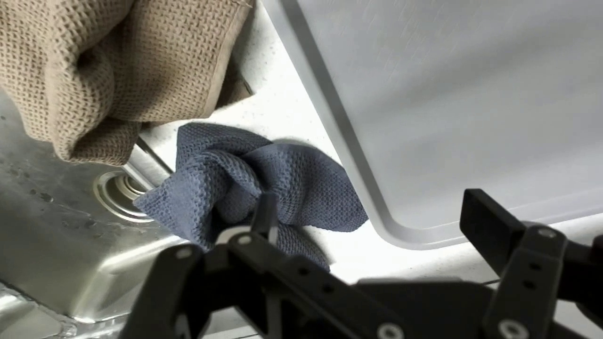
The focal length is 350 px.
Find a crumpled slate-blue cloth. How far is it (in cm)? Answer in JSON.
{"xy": [301, 183], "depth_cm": 32.8}
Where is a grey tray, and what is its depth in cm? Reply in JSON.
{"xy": [471, 118], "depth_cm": 29.1}
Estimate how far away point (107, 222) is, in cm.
60.9
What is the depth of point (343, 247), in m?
0.408
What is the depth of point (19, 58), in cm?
23.9
